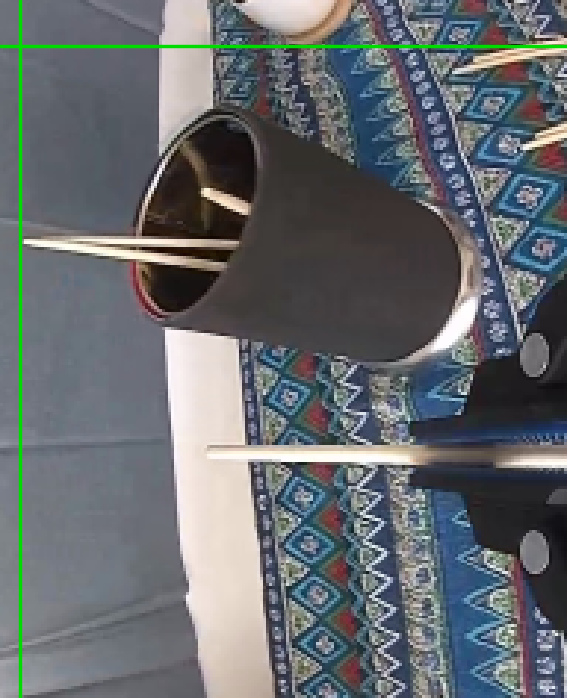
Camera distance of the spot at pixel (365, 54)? Approximately 39.0 centimeters.
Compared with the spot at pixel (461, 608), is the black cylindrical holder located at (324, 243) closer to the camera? Yes.
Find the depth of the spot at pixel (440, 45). Approximately 34.7 centimeters.
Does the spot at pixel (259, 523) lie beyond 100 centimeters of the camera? No.
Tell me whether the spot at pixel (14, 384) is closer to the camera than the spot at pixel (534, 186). No.
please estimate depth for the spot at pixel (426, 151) Approximately 34.2 centimeters.
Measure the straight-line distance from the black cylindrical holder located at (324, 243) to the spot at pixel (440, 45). Approximately 23.3 centimeters.
